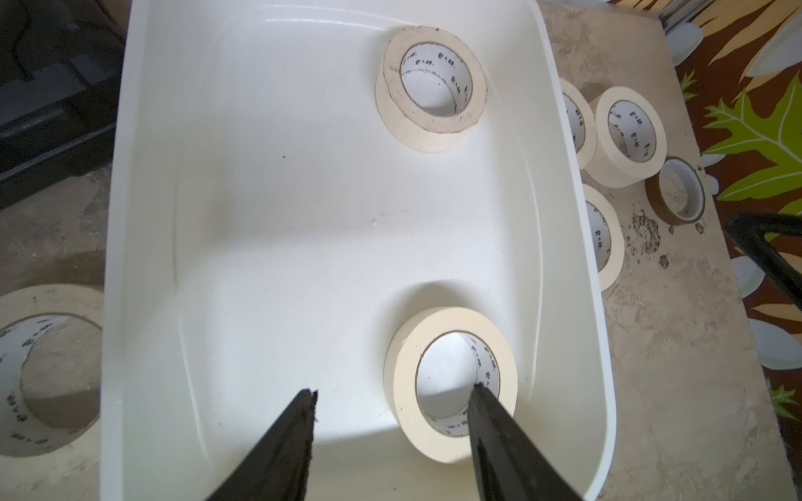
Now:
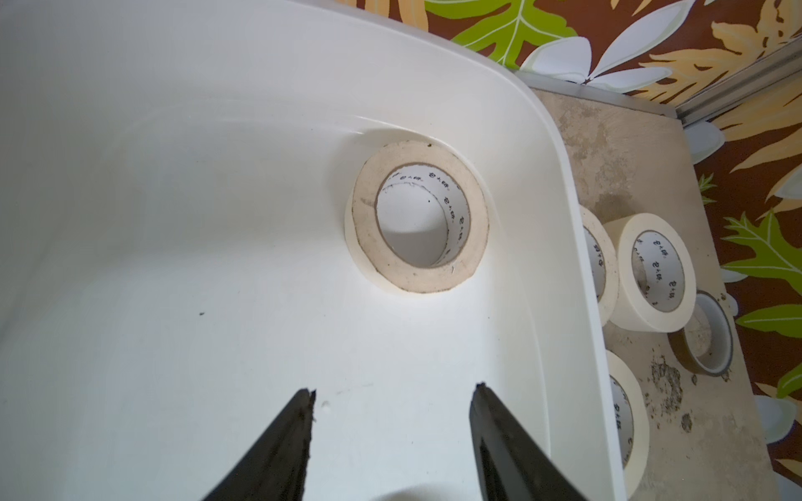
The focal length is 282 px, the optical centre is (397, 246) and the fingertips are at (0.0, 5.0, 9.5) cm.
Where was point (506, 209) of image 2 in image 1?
[500, 78]
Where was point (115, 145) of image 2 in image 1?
[216, 37]
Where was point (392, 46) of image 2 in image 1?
out of view
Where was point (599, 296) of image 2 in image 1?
[579, 145]
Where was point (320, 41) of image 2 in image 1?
out of view
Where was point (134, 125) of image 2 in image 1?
[225, 24]
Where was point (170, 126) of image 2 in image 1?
[247, 26]
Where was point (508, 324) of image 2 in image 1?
[507, 165]
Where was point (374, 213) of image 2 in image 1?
[400, 77]
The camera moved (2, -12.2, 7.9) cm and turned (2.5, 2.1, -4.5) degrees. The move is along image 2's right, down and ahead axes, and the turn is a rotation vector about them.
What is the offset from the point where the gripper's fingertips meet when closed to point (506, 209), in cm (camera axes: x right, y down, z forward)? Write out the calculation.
In image 1: (500, 78)
Lens distortion: small, but non-square pixels can throw off triangulation
Depth ≈ 24.6 cm
Right of the camera ≈ 9.5 cm
Down from the camera ≈ -3.0 cm
Offset = (right, down, depth) - fingertips = (9.5, -3.0, 24.6) - (0.0, 5.0, 9.5) = (9.5, -8.0, 15.1) cm
If I closed now, would that point be between the fingertips? no
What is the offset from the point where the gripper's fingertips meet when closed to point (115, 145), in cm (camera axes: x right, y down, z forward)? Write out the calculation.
In image 1: (216, 37)
Lens distortion: small, but non-square pixels can throw off triangulation
Depth ≈ 18.1 cm
Right of the camera ≈ -18.2 cm
Down from the camera ≈ -6.1 cm
Offset = (right, down, depth) - fingertips = (-18.2, -6.1, 18.1) - (0.0, 5.0, 9.5) = (-18.2, -11.1, 8.6) cm
If I closed now, would that point be between the fingertips? no
